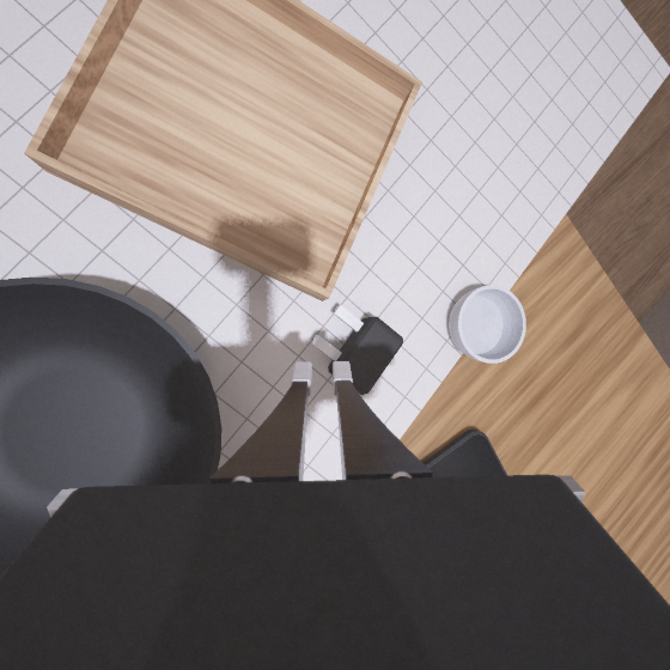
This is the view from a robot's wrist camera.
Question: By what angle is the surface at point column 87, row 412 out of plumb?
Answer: About 90 degrees.

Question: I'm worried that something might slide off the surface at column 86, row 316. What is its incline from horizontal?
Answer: About 45 degrees.

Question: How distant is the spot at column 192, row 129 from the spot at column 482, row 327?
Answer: About 0.22 m.

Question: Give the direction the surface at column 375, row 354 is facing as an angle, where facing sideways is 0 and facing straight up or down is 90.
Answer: About 90 degrees.

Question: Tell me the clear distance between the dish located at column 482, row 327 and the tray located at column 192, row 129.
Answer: About 0.08 m.

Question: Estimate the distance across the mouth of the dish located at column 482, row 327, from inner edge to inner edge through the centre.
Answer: About 0.05 m.

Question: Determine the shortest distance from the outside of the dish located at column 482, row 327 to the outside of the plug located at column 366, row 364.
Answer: About 0.04 m.

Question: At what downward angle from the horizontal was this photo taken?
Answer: About 76 degrees.

